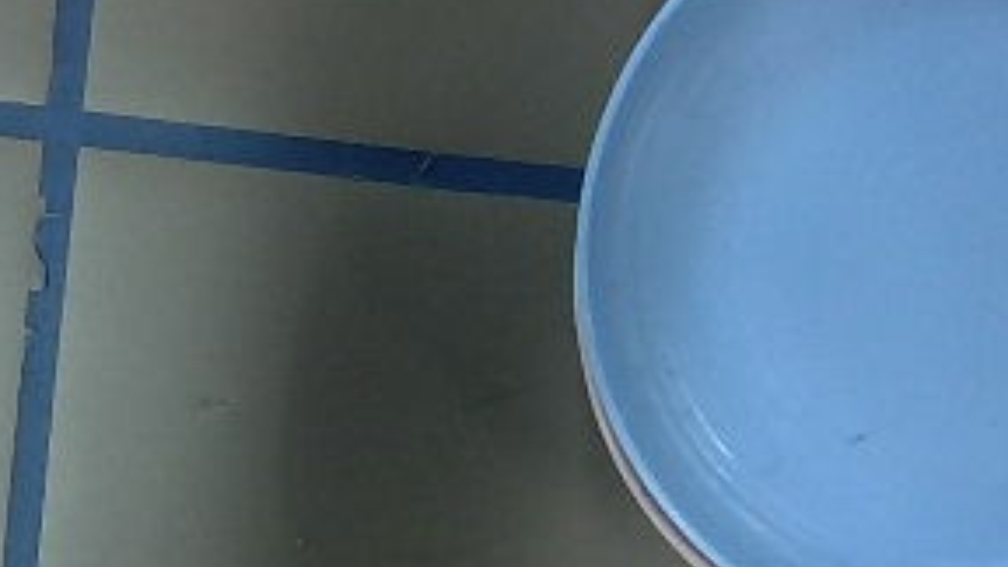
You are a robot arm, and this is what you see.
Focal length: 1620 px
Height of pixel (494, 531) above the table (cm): 0.0
